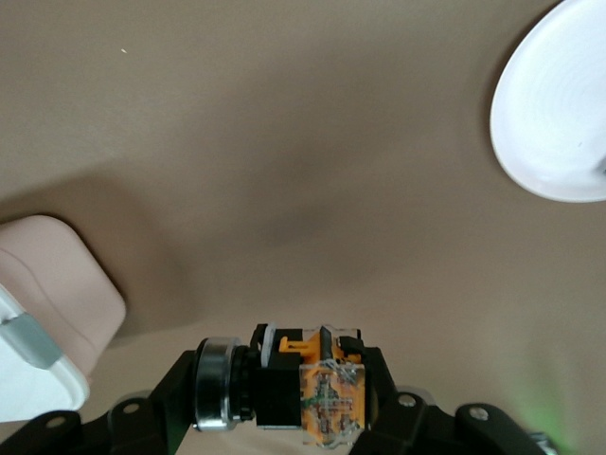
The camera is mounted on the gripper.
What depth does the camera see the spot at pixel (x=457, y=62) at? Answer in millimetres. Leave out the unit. 323
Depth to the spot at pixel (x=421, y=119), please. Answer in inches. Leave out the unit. 13.9
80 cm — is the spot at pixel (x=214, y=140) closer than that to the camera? Yes.
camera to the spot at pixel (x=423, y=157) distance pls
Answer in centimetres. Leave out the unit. 37.0
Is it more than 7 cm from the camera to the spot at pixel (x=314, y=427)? Yes.
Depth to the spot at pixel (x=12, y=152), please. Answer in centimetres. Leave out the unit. 44.2
